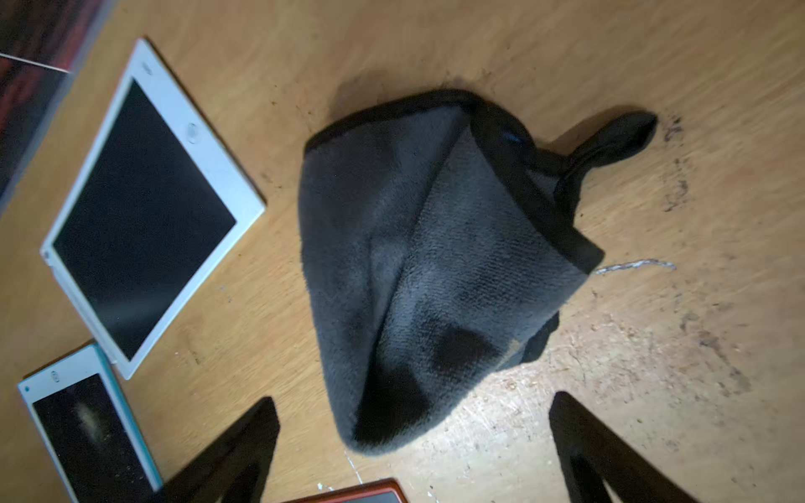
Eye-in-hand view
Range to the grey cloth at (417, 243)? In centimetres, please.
14.3
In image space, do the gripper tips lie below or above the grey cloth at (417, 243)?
below
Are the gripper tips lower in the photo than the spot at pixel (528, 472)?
no
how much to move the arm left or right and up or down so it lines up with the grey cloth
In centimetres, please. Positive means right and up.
(0.7, 2.7)
